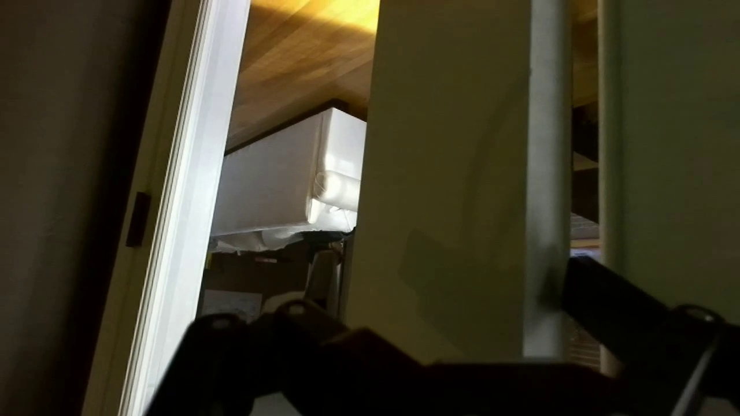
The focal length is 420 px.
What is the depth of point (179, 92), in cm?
87.7
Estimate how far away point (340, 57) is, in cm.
249.1
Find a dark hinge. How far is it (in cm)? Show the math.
Location: (139, 219)
Opposite edges: (133, 246), (145, 193)
Span in pixels = √((145 - 133)² + (246 - 193)²) = 54 px
Actual span ≈ 10.6 cm
Distance from the camera = focal length · actual span / span in pixels = 420 · 10.6 / 54 = 82.4 cm
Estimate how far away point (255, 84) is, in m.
2.952
